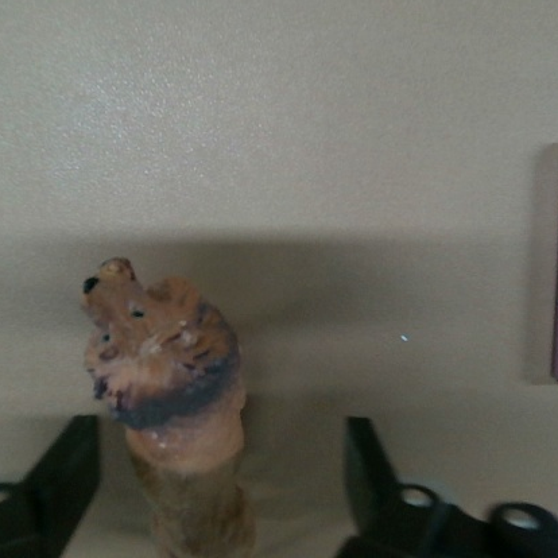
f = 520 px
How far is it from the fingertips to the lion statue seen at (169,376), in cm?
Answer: 6.6 centimetres
